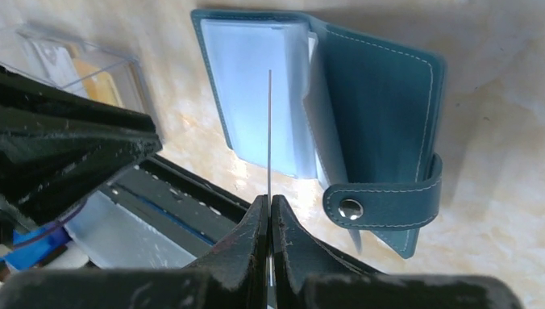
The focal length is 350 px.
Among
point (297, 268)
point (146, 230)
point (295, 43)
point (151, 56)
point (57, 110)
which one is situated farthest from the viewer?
point (146, 230)

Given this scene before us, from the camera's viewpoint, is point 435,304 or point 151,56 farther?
point 151,56

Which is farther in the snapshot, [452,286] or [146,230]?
[146,230]

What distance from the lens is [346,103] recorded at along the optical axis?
0.17 metres

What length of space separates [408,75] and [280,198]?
70mm

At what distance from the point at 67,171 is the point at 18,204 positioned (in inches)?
1.07

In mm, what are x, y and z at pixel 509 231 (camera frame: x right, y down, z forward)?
(119, 39, 170)

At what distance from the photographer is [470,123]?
15.2 centimetres

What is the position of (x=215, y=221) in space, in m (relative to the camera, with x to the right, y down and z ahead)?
(-0.059, 0.070, 0.366)

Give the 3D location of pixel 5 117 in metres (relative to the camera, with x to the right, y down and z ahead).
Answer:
(-0.119, -0.017, 0.157)

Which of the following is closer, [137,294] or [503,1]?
[137,294]

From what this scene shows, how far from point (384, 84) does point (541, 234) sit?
106 mm

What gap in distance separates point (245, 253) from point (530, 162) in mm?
134

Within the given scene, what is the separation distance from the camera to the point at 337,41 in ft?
0.53

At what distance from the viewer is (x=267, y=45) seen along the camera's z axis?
0.18m

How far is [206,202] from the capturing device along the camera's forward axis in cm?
35.8

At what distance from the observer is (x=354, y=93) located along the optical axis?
161mm

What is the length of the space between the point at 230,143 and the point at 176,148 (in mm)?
92

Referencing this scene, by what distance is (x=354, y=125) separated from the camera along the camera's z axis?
0.546ft

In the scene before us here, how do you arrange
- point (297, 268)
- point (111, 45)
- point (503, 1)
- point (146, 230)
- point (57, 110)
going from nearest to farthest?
point (297, 268) → point (503, 1) → point (57, 110) → point (111, 45) → point (146, 230)

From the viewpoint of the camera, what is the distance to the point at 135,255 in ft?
2.08

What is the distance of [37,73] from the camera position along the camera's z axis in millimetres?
369

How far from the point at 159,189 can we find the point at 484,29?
363 mm
